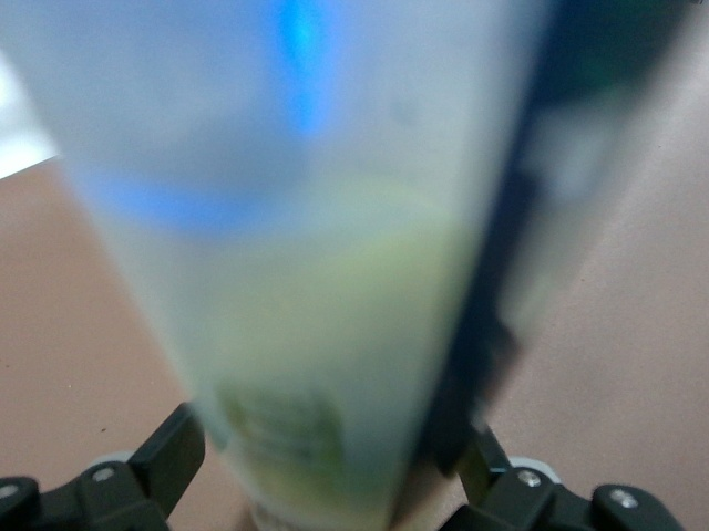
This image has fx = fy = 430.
In the real scene, the tube at pixel (321,278) and point (449,492) are separated by 134 mm, point to point.
Of point (449,492) and point (242,349), the lower depth value goes to point (449,492).
Seen from the camera, point (615,418) lies at a depth of 217 mm.
The range from the camera to the tube at pixel (321,278) is 261 mm.
Point (197,368) sits 251 mm from the camera.
